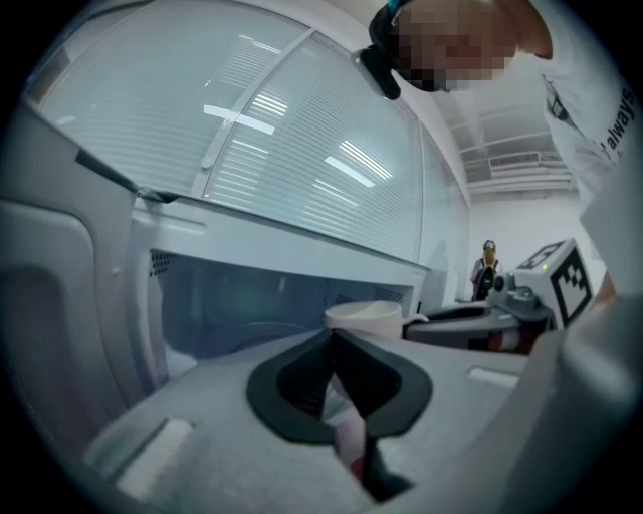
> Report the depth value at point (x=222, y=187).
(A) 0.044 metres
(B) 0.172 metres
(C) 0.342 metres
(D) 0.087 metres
(C)
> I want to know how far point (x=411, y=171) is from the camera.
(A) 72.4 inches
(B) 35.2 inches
(B)
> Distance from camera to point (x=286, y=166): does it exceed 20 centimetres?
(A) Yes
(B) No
(A)
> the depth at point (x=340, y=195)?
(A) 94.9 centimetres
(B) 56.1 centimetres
(B)
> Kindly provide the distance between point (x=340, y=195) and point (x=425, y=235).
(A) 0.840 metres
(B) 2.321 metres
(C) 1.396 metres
(A)
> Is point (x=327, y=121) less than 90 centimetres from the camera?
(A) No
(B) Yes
(B)
